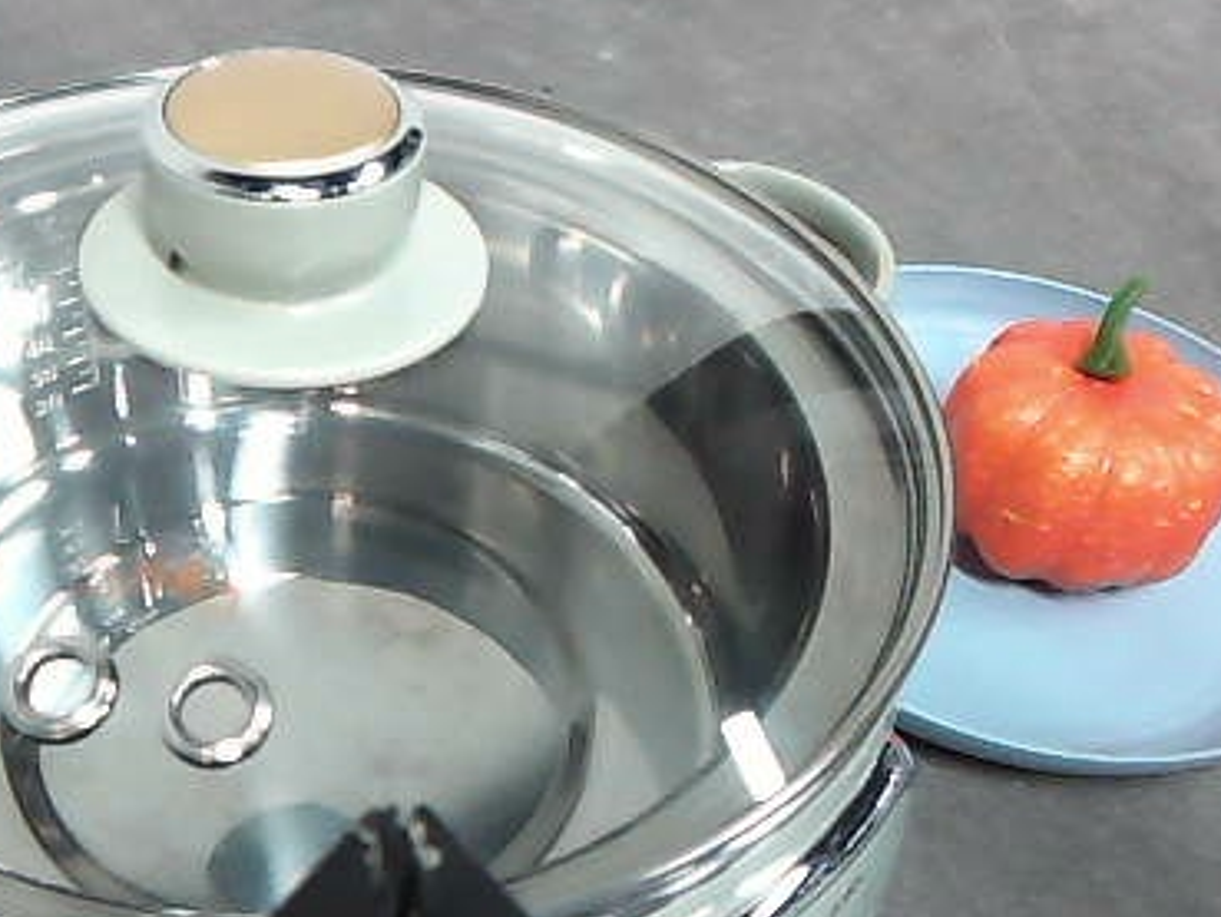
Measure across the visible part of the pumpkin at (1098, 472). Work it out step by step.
Physical size: about 7.7 cm
Edges: (1040, 322), (1141, 582)
Size in pixels = sqrt((1141 - 1040)^2 + (582 - 322)^2) = 279 px
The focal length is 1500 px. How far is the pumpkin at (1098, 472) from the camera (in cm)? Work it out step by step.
Distance = focal length * physical size / size in pixels = 1500 * 7.7 / 279 = 41.4 cm
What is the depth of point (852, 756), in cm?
22.5
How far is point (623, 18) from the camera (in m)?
0.66
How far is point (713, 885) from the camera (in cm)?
21.5
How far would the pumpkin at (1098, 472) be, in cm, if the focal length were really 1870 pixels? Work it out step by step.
Distance = focal length * physical size / size in pixels = 1870 * 7.7 / 279 = 51.6 cm
